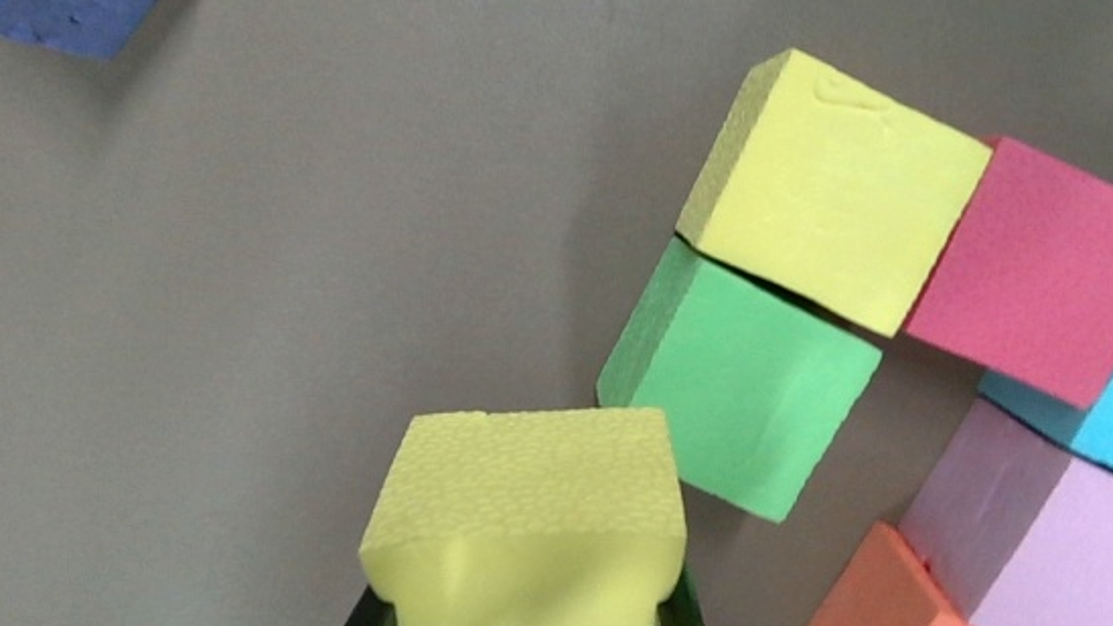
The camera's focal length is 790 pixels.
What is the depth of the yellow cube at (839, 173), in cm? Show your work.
Real size ≈ 5.6 cm
Edges: (783, 286), (880, 94)
Size in pixels = sqrt((880 - 783)^2 + (286 - 94)^2) = 215 px
Depth = focal length * real size / size in pixels = 790 * 5.6 / 215 = 20.6 cm
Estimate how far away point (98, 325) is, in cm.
28.8
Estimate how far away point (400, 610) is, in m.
0.14
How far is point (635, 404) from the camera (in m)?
0.23
